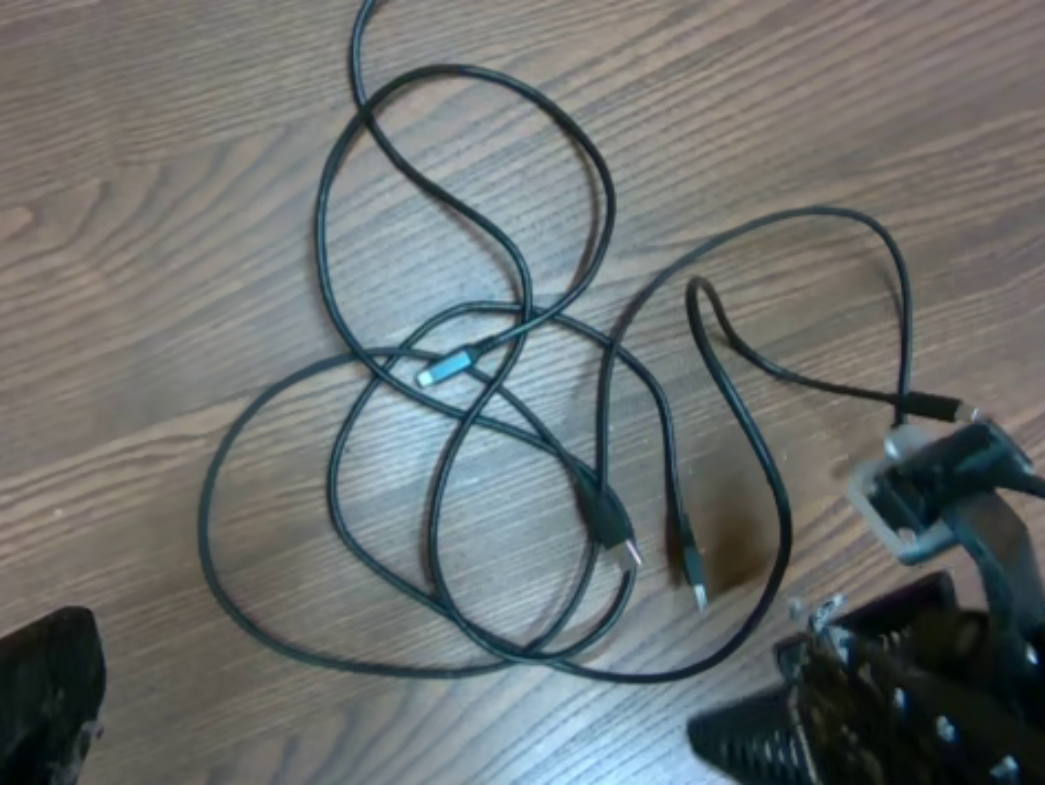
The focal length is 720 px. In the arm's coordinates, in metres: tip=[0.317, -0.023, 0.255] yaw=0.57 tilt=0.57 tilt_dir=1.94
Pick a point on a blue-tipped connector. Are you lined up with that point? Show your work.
Blue-tipped connector: at (449, 363)
Where the gripper would land: (390, 519)
Offset right in the picture: about 0.027 m
Offset up in the picture: about 0.076 m
Picture right, in the arm's axes = (cos(yaw), sin(yaw)) = (cos(0.57), sin(0.57)) = (0.842, 0.540)
Picture up, in the arm's axes = (-sin(yaw), cos(yaw)) = (-0.540, 0.842)
Move = offset right * picture right + offset up * picture up = 0.027 * (0.842, 0.540) + 0.076 * (-0.540, 0.842) = (-0.018, 0.079) m
New position = tip + move = (0.317, -0.023) + (-0.018, 0.079) = (0.299, 0.056) m
Distance to move = sqrt((-0.018)^2 + 0.079^2) = 0.081 m
Lined up (within 0.02 m)? 0.081 >= 0.02, so no
